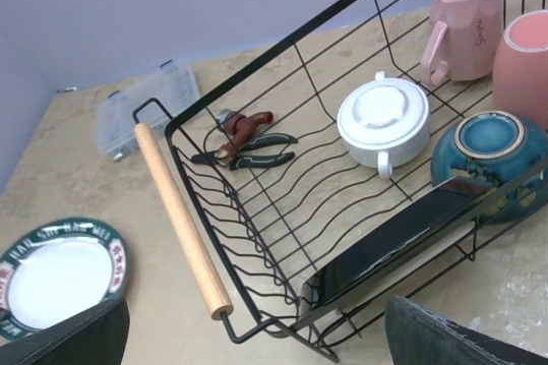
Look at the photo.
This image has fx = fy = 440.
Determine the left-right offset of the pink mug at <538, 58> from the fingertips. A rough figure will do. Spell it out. Right: twenty-seven centimetres
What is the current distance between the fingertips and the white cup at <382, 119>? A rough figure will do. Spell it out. Forty centimetres
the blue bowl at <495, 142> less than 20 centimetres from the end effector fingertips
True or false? False
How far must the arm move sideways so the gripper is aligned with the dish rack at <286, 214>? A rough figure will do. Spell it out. Right: four centimetres
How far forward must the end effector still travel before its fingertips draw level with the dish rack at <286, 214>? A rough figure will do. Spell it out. Thirty-three centimetres
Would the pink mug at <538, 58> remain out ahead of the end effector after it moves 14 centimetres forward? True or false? True
